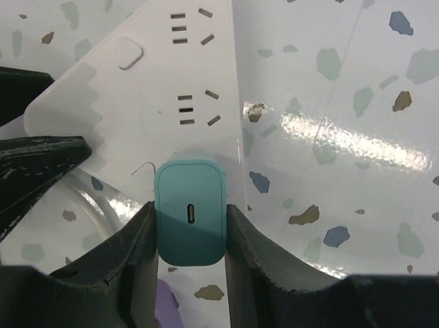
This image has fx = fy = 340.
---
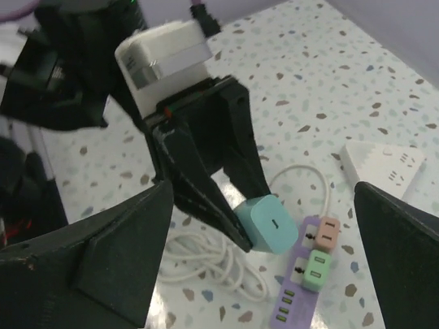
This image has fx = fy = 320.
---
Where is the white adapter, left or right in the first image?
Left.

